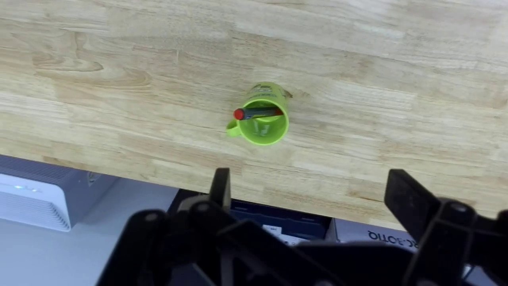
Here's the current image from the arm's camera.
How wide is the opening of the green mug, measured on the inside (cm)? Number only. 7.9
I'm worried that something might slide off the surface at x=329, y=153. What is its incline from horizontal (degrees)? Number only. 0
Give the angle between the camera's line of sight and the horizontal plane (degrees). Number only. 60
